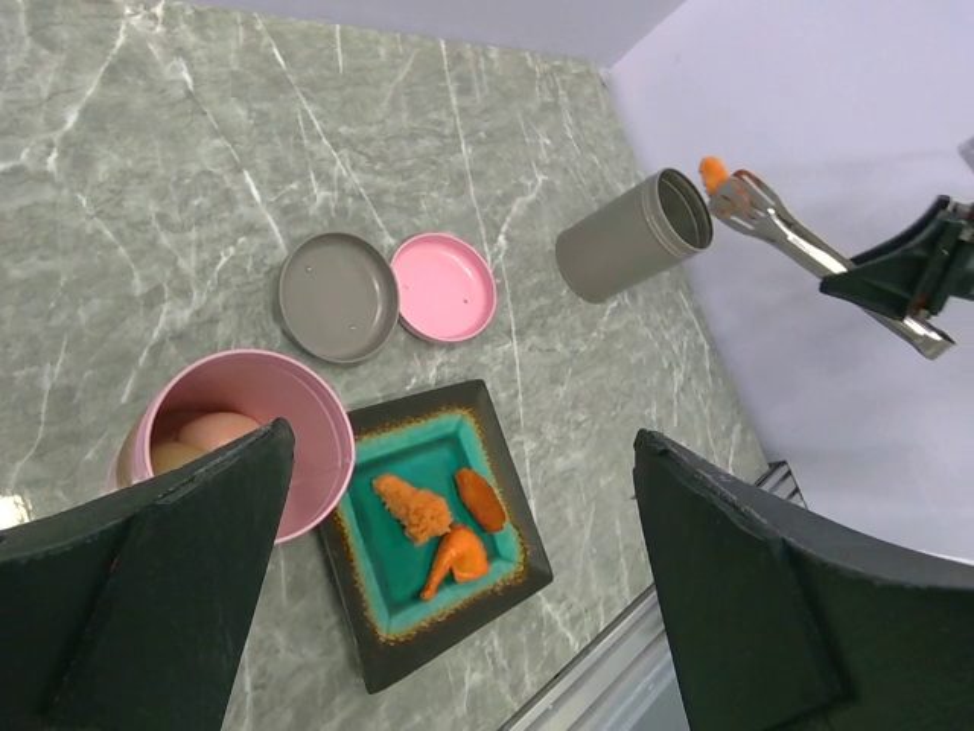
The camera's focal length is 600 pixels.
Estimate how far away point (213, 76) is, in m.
0.527
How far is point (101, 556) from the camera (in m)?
0.077
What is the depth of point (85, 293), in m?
0.417
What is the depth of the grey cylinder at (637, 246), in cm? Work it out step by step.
Physical size ≈ 9.6 cm
Opposite edges: (612, 201), (653, 274)
Apparent size = √((653 - 612)² + (274 - 201)²) = 84 px
Depth = focal length × physical size / apparent size = 600 × 9.6 / 84 = 68.6 cm
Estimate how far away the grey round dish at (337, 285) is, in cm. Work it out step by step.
Physical size ≈ 11.2 cm
Opposite edges: (338, 233), (338, 363)
Apparent size = 363 - 233 = 130 px
Depth = focal length × physical size / apparent size = 600 × 11.2 / 130 = 51.7 cm
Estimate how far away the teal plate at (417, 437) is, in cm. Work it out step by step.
Physical size ≈ 20.5 cm
Opposite edges: (392, 403), (461, 638)
Apparent size = √((461 - 392)² + (638 - 403)²) = 245 px
Depth = focal length × physical size / apparent size = 600 × 20.5 / 245 = 50.2 cm
